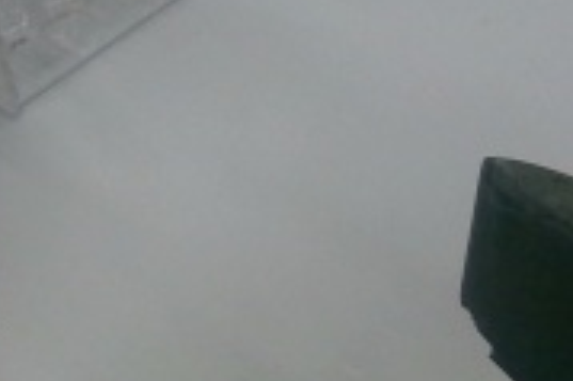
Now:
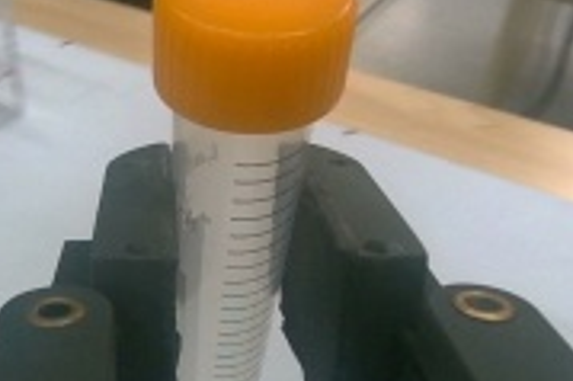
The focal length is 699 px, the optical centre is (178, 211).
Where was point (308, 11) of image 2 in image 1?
moved
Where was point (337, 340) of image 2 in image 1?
on the gripper
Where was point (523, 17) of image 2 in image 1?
out of view
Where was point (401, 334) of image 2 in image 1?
on the gripper
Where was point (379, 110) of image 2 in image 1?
out of view
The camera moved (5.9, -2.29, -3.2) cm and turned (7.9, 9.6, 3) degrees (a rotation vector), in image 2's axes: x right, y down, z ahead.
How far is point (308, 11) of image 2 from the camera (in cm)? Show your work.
Same point in image 1: it moved, so can't triangulate
Depth ≈ 6.2 cm
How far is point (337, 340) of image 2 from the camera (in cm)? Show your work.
Same point in image 1: it moves with the camera, so can't triangulate
Depth ≈ 7.9 cm
